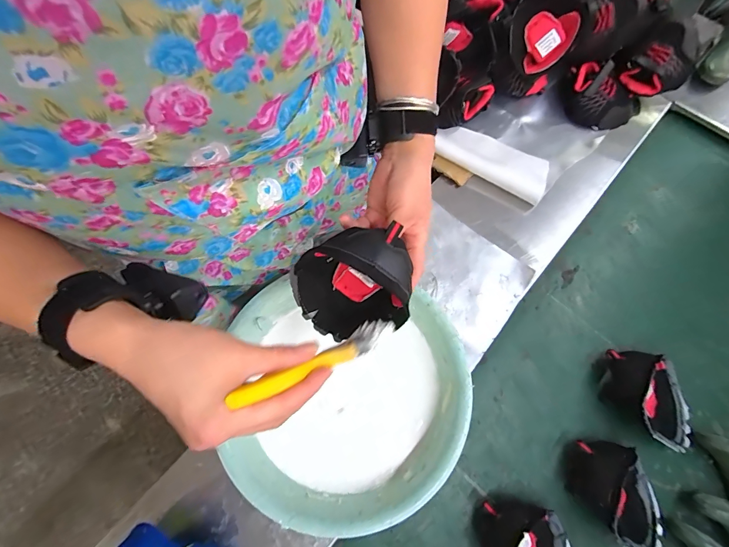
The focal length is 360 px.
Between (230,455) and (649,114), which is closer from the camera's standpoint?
(230,455)

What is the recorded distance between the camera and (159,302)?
10.94 inches

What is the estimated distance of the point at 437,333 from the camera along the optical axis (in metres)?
0.478

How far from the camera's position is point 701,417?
0.554 m

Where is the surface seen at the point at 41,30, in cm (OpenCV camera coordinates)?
(-10.7, -8.0, 12.0)

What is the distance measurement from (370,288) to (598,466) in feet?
1.359

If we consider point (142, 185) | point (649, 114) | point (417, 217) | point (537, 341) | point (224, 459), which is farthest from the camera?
point (649, 114)

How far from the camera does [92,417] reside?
1.208m

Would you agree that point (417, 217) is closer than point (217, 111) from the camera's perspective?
No

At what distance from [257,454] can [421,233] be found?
1.129 ft

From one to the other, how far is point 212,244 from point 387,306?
19.6 centimetres

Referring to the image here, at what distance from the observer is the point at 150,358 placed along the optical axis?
0.733ft

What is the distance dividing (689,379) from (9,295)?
82.0 centimetres

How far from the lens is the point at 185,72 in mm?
151

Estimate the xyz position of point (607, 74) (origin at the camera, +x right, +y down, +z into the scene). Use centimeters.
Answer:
(42.4, -34.7, 63.6)

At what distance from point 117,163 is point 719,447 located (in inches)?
29.69

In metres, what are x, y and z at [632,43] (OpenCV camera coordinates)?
(0.469, -0.402, 0.637)

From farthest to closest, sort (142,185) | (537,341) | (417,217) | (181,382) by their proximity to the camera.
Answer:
1. (537,341)
2. (417,217)
3. (181,382)
4. (142,185)

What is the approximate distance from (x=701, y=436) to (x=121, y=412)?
1490 millimetres

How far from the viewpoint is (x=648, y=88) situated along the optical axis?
64.8 centimetres

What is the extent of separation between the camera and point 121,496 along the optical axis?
3.655 ft

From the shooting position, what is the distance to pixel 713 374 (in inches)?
22.32

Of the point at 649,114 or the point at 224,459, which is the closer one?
the point at 224,459
